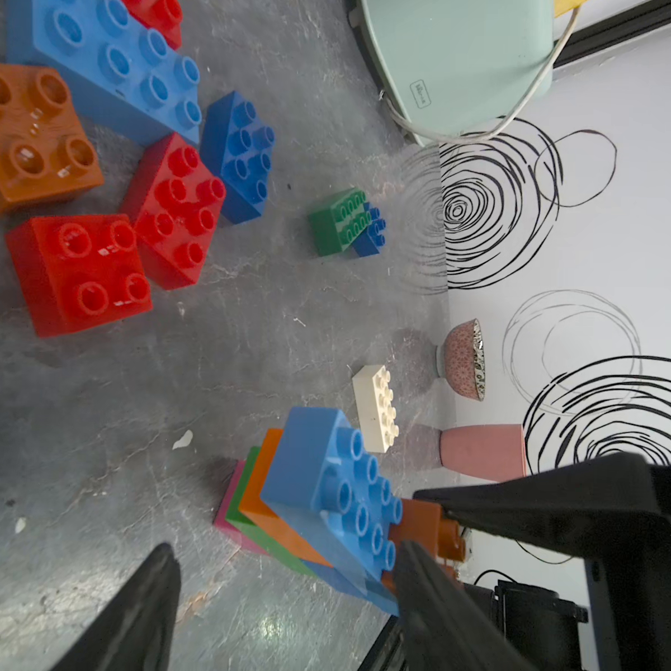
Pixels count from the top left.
(1) From this photo, how wide is the light blue two-by-four brick at column 331, row 497, in cm?
Solution: 3.6
(2) Is it the green brick at column 339, row 220 or the light blue two-by-four brick at column 331, row 497 that's closer to the camera?
Solution: light blue two-by-four brick
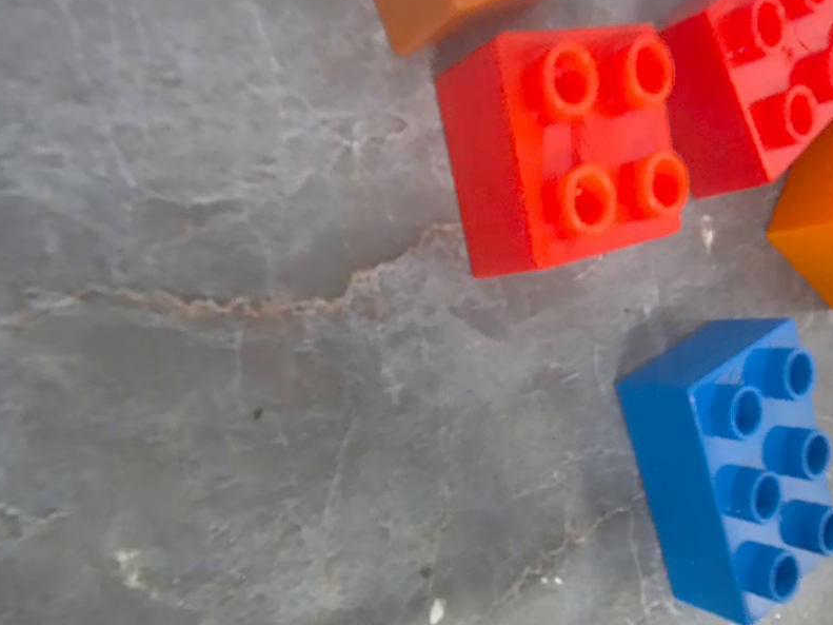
(3) From this photo, how wide is the blue brick at column 731, row 444, in cm?
Solution: 3.7
